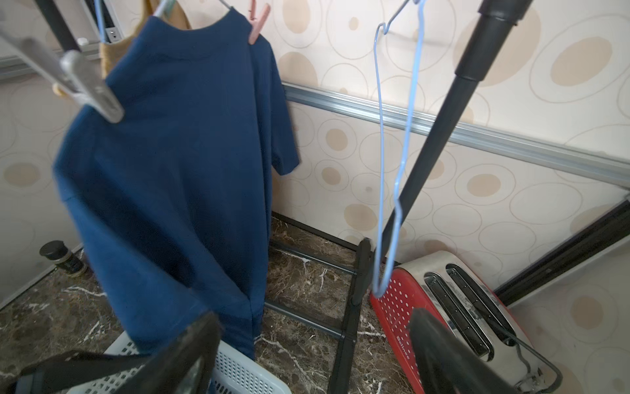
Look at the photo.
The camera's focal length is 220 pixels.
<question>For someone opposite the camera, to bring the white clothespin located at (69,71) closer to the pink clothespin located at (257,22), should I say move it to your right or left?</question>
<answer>Left</answer>
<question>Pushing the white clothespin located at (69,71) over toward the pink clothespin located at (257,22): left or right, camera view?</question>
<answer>Right</answer>
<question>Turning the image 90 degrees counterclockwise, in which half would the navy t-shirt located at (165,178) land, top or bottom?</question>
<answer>Bottom</answer>
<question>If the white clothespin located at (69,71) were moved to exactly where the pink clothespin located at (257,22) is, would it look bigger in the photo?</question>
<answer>No</answer>
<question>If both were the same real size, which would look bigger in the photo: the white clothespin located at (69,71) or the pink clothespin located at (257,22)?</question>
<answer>The white clothespin</answer>
